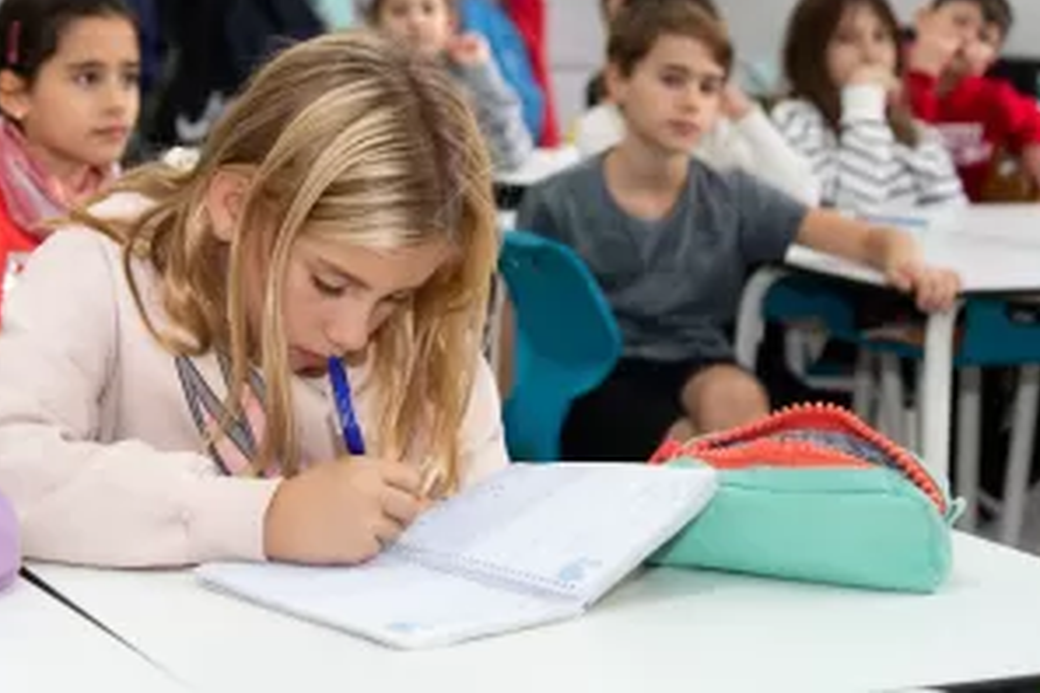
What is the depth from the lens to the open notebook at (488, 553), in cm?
168.8
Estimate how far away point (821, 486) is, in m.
1.714
